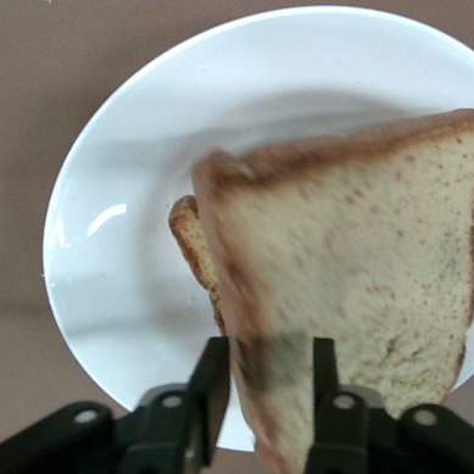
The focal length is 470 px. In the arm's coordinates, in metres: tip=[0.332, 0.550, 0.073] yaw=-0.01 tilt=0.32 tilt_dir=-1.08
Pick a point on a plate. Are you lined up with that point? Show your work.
Plate: at (300, 71)
Going straight down, the gripper lands at: (274, 367)
Error right in the image ≈ 0.019 m
Error up in the image ≈ 0.092 m
Image right, in the arm's axes = (cos(yaw), sin(yaw)) = (cos(-0.01), sin(-0.01)) = (1.000, -0.010)
Image up, in the arm's axes = (-sin(yaw), cos(yaw)) = (0.010, 1.000)
Move = error right · image right + error up · image up = 0.019 · (1.000, -0.010) + 0.092 · (0.010, 1.000) = (0.020, 0.092) m
New position = tip + move = (0.332, 0.550) + (0.020, 0.092) = (0.352, 0.642) m
Length of the move = √(0.020² + 0.092²) = 0.094 m
Lined up (within 0.02 m)? 0.094 ≥ 0.02, so no
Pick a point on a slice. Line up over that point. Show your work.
Slice: at (341, 237)
Going straight down, the gripper lands at: (274, 367)
Error right in the image ≈ 0.027 m
Error up in the image ≈ 0.042 m
Image right, in the arm's axes = (cos(yaw), sin(yaw)) = (cos(-0.01), sin(-0.01)) = (1.000, -0.010)
Image up, in the arm's axes = (-sin(yaw), cos(yaw)) = (0.010, 1.000)
Move = error right · image right + error up · image up = 0.027 · (1.000, -0.010) + 0.042 · (0.010, 1.000) = (0.027, 0.042) m
New position = tip + move = (0.332, 0.550) + (0.027, 0.042) = (0.359, 0.592) m
Length of the move = √(0.027² + 0.042²) = 0.050 m
Lined up to begin with (within 0.02 m)? 0.050 ≥ 0.02, so no
